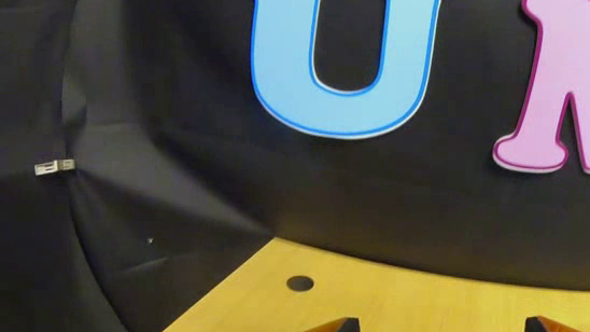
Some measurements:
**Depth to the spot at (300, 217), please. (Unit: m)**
That's 0.679 m.

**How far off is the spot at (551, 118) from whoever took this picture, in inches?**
It's about 14.6 in away.

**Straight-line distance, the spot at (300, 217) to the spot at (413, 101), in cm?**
approx 34.8 cm

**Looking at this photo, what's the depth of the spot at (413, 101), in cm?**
About 45.6 cm from the camera.

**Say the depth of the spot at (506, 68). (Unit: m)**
It's about 0.380 m away.

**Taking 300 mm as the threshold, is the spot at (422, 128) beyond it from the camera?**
Yes.

